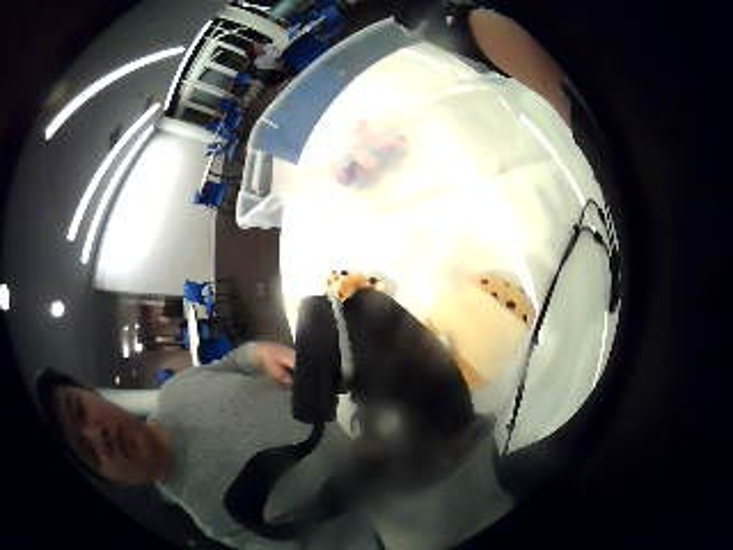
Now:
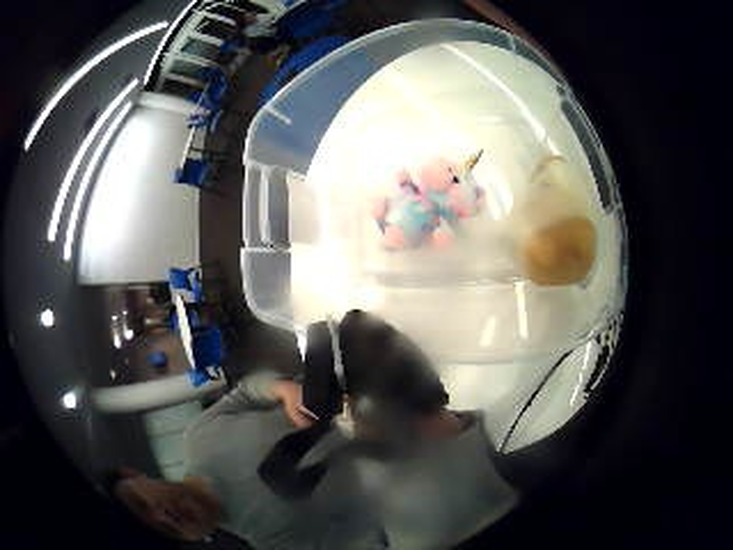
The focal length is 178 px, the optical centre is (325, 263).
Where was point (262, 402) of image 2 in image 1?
[247, 368]
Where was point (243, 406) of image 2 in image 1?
[230, 372]
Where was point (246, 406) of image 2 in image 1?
[232, 372]
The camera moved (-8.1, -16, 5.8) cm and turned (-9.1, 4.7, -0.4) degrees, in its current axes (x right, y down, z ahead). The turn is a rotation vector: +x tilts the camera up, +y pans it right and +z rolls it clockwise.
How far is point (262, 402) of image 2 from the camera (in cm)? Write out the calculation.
Same point in image 1: (247, 368)
Lens distortion: too large to triangulate
Estimated depth ≈ 40.0 cm
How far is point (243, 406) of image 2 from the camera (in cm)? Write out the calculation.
Same point in image 1: (230, 372)
Lens distortion: too large to triangulate
Estimated depth ≈ 37.9 cm
